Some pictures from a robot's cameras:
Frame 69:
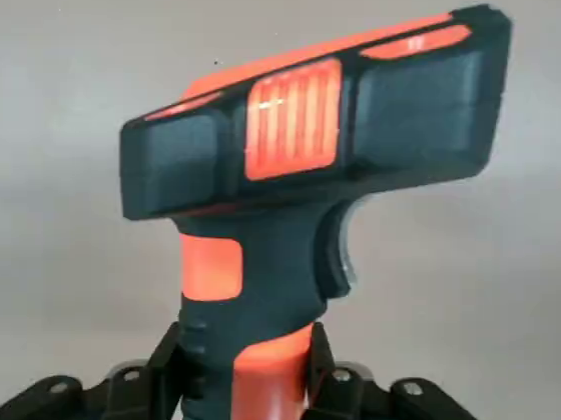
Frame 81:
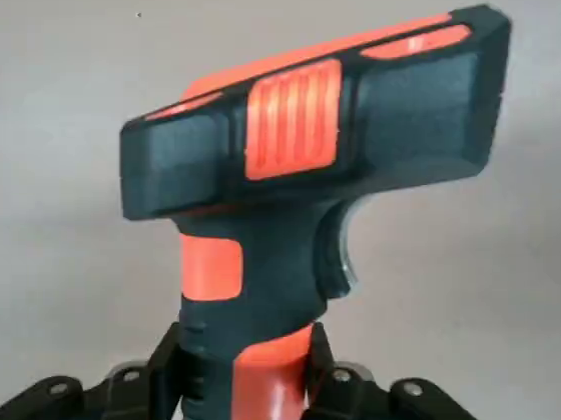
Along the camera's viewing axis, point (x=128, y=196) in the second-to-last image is 10 centimetres out.
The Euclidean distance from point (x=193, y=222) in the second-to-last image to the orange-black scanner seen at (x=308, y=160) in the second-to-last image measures 4 centimetres.
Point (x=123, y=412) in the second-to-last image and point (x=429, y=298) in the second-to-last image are 42 centimetres apart.
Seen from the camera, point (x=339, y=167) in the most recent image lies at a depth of 9 centimetres.
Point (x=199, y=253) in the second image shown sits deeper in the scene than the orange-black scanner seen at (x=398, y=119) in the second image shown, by 3 centimetres.
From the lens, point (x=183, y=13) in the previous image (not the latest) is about 41 centimetres away.
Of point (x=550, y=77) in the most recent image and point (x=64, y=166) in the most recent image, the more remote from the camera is point (x=64, y=166) in the most recent image.
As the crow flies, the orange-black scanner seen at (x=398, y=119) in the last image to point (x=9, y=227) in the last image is 48 centimetres.
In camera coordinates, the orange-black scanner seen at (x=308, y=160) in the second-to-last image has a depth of 9 centimetres.
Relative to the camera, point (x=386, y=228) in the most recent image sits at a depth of 39 centimetres.
